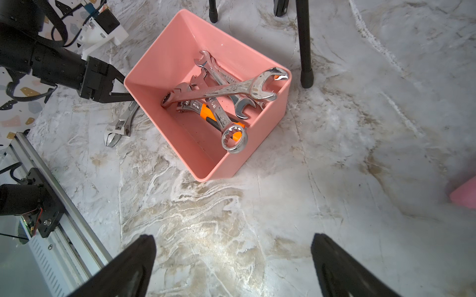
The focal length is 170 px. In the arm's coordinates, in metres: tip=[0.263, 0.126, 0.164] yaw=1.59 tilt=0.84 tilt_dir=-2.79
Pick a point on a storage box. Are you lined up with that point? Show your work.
Storage box: pixel (166, 67)
Spot straight below the gripper: (272, 221)
Error right in the image ≈ -0.167 m
Error up in the image ≈ 0.240 m
Image right, in the arm's axes = (cos(yaw), sin(yaw)) = (cos(1.59), sin(1.59)) = (-0.019, 1.000)
Image up, in the arm's axes = (-sin(yaw), cos(yaw)) = (-1.000, -0.019)
Move = error right · image right + error up · image up = -0.167 · (-0.019, 1.000) + 0.240 · (-1.000, -0.019) = (-0.237, -0.172) m
Goal = tip + move = (0.263, 0.126) + (-0.237, -0.172) = (0.026, -0.046) m
Length of the move = √((-0.237)² + (-0.172)²) = 0.293 m
Lined up (within 0.02 m)? 0.293 ≥ 0.02, so no
